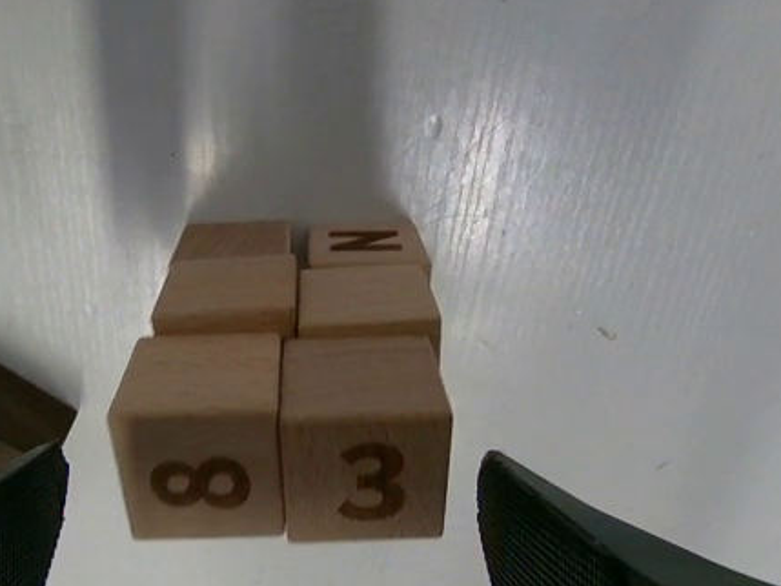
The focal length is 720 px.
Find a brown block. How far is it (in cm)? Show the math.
Position in the image: (344, 301)
Endpoints: (299, 302), (437, 311)
Apparent size = √((437 - 299)² + (311 - 302)²) = 138 px
Real size ≈ 2.9 cm
Depth = focal length · real size / apparent size = 720 · 2.9 / 138 = 15.1 cm
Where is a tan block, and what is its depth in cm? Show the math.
Position in the image: (248, 295)
Endpoints: (161, 295), (295, 295)
Apparent size = 295 - 161 = 134 px
Real size ≈ 2.9 cm
Depth = focal length · real size / apparent size = 720 · 2.9 / 134 = 15.6 cm
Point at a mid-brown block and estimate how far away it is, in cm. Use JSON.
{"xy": [365, 419], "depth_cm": 12.3}
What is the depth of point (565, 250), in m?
0.20
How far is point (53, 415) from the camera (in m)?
0.22
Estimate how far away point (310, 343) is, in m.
0.14
